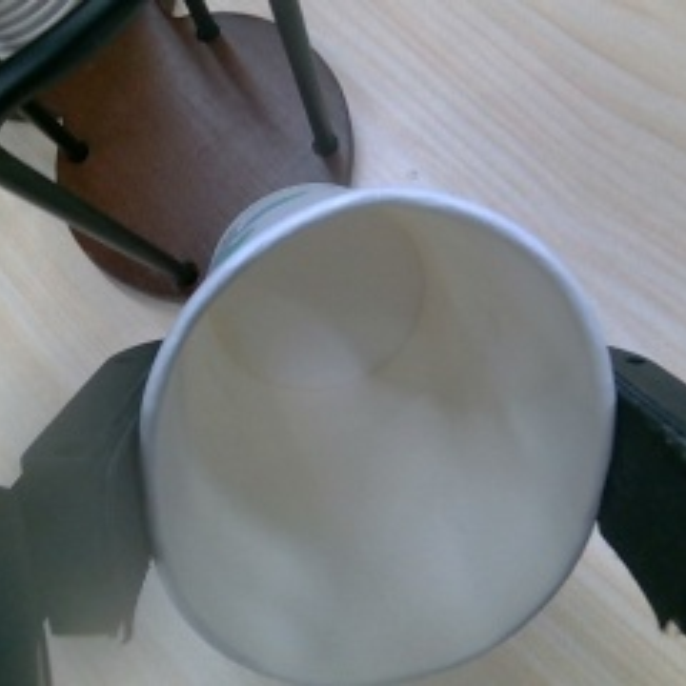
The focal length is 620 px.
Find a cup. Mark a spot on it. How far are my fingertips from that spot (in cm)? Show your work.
Where the fingertips would meet: at (367, 378), depth ≈ 11.2 cm
Cup: at (375, 421), depth ≈ 14.8 cm
Ahead = object depth − fingertip depth = 14.8 − 11.2 = 3.6 cm
Right of the fingertips ≈ 0.5 cm
Down from the fingertips ≈ 1.2 cm
Distance = √(ahead² + right² + down²) = √(3.6² + 0.5² + 1.2²) = 3.8 cm
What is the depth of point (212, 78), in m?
0.219
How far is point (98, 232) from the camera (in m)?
0.148
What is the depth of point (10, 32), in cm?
21.6
